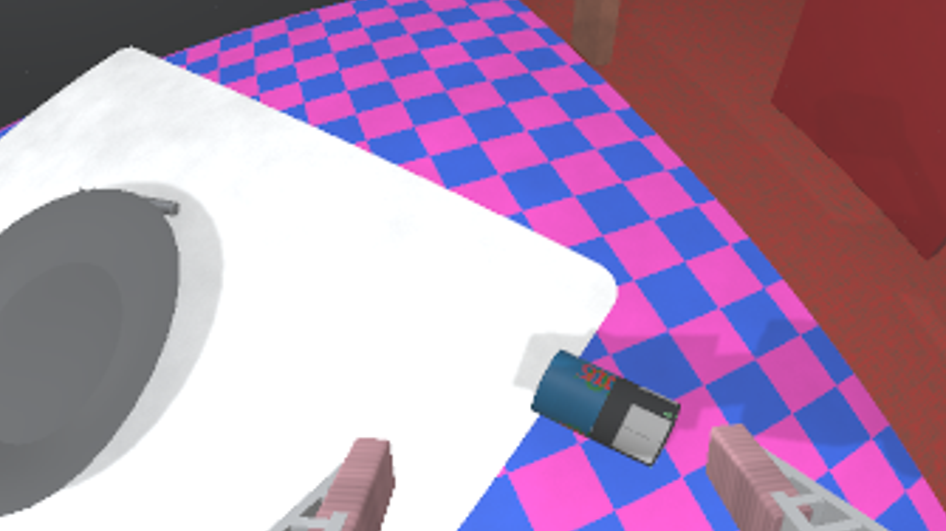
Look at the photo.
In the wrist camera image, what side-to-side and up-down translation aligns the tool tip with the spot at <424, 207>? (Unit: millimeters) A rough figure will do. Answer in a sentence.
To center the spot at <424, 207> on the tool axis, the gripper moves 54 mm to the left and 50 mm up.

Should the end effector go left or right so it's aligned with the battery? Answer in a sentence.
From the hand's current position, the battery is to the right.

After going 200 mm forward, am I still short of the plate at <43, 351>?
Nope.

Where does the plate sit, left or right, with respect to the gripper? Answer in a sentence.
With respect to the fingers, the plate is located on the left.

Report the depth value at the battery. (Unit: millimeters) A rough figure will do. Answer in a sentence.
Looking through the camera, the battery is about 189 mm away.

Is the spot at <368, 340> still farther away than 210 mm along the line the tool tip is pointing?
Nope.

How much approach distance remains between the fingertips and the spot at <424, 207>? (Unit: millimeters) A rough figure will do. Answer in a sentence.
The approach depth from the fingertips to the spot at <424, 207> is about 159 mm.

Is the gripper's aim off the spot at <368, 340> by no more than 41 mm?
Nope.

